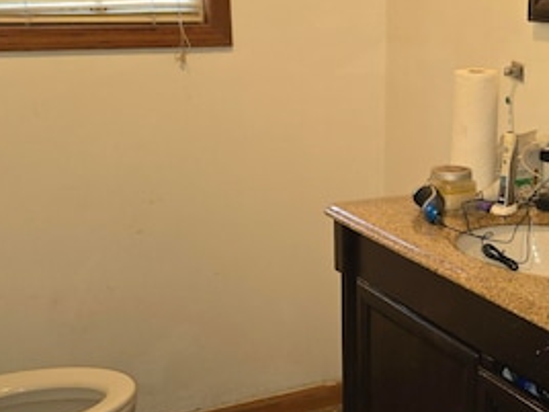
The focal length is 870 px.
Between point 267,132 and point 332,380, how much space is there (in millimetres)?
883

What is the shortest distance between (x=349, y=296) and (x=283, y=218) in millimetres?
838

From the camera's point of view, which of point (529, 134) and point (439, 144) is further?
point (439, 144)

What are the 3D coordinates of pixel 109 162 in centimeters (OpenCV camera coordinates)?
(-44, -11, 250)

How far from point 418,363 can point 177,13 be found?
1.31 metres

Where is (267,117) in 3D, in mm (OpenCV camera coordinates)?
(-15, -259, 2634)

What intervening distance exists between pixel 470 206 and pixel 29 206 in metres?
1.25

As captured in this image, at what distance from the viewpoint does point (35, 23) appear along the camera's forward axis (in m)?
2.38

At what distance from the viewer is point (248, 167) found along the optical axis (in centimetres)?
264

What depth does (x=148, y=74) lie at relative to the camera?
8.17ft

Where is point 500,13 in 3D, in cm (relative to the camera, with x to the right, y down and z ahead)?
(56, -47, 212)

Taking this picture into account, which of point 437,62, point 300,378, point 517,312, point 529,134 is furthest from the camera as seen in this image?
point 300,378

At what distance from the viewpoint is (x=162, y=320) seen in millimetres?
2653

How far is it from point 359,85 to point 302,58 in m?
0.20

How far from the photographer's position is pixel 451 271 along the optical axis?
56.7 inches

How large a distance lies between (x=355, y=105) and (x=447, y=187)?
101cm

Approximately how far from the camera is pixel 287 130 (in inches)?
105

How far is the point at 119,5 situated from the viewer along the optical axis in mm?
2457

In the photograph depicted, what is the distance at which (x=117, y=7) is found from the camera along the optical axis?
2.46 meters

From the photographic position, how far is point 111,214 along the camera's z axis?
99.7 inches

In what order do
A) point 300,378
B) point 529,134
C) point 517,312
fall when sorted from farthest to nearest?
point 300,378, point 529,134, point 517,312

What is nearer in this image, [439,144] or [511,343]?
[511,343]

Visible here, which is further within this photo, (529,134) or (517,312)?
(529,134)
